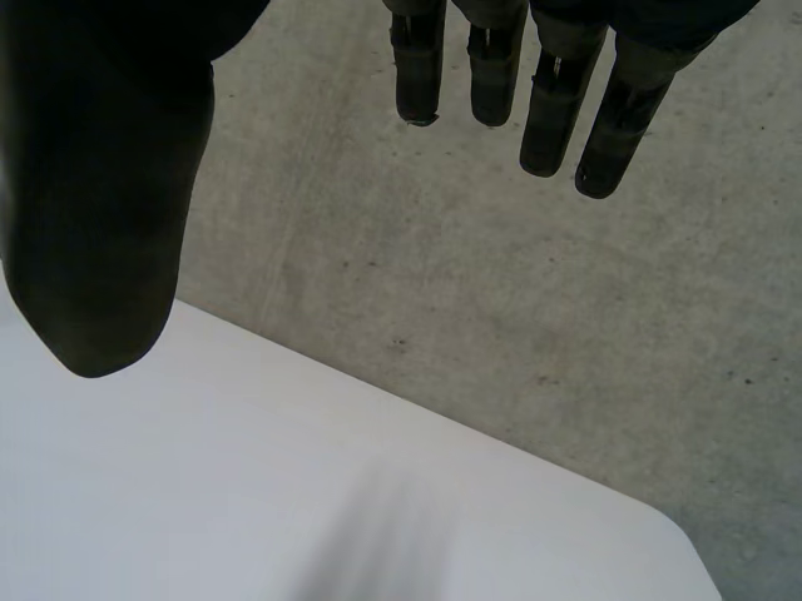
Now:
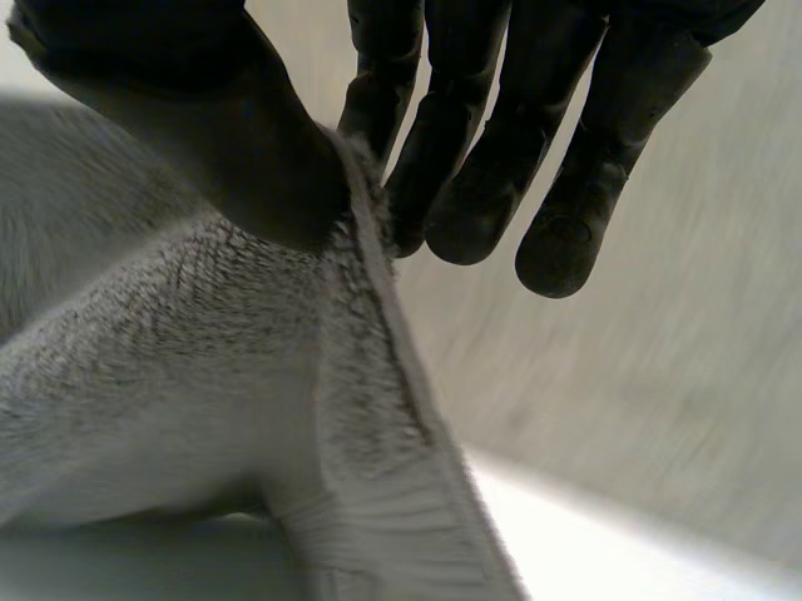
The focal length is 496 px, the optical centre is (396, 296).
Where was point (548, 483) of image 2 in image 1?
[417, 407]
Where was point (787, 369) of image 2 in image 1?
[618, 321]
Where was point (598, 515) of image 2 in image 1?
[455, 434]
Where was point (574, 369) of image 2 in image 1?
[449, 309]
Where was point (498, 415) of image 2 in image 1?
[378, 345]
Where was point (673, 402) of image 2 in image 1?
[528, 343]
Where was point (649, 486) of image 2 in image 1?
[500, 411]
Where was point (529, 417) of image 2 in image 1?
[406, 349]
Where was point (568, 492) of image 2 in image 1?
[433, 414]
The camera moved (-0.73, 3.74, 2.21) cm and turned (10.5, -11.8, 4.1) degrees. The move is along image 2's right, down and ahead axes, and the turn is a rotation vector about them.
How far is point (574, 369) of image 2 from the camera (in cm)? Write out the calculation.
In image 1: (449, 309)
Lens distortion: small
Without the rotation = (449, 309) rotated by (-10.5, 11.8, -4.1) degrees = (563, 396)
Parallax in y = 396 - 369 = 27 px
Pixels from centre = 396 - 296 = 100 px
Depth = (focal length * move down - pixels from centre * move ahead) / parallax = (496 * 3.74 - 100 * 2.21) / 27 = (1855.04 - 221) / 27 = 1634.04 / 27 = 60.5 cm
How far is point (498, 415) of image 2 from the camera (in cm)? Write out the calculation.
In image 1: (378, 345)
Lens distortion: small
Without the rotation = (378, 345) rotated by (-10.5, 11.8, -4.1) degrees = (490, 439)
Parallax in y = 439 - 415 = 24 px
Pixels from centre = 439 - 296 = 143 px
Depth = (focal length * move down - pixels from centre * move ahead) / parallax = (496 * 3.74 - 143 * 2.21) / 24 = (1855.04 - 316.03) / 24 = 1539.01 / 24 = 64.1 cm
